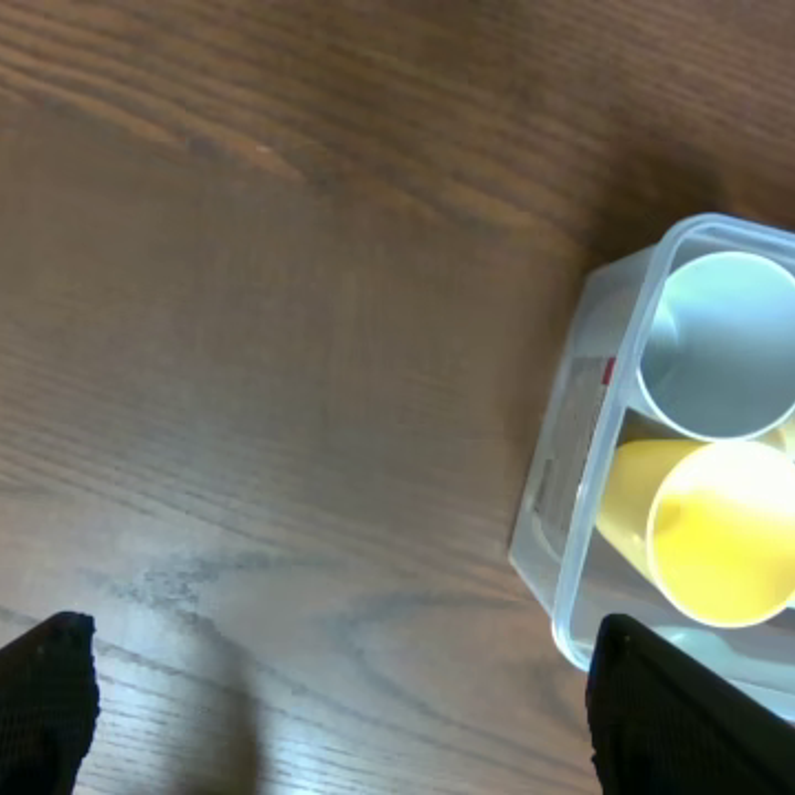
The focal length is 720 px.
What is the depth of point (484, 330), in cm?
36.6
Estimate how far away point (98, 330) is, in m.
0.352
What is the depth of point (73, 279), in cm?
34.9
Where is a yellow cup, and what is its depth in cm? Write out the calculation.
Location: (712, 517)
Edges: (705, 623), (711, 444)
Size in the image = √((711 − 705)² + (623 − 444)²) = 179 px
Actual size ≈ 7.4 cm
Depth = focal length × actual size ÷ size in the image = 720 × 7.4 ÷ 179 = 29.8 cm
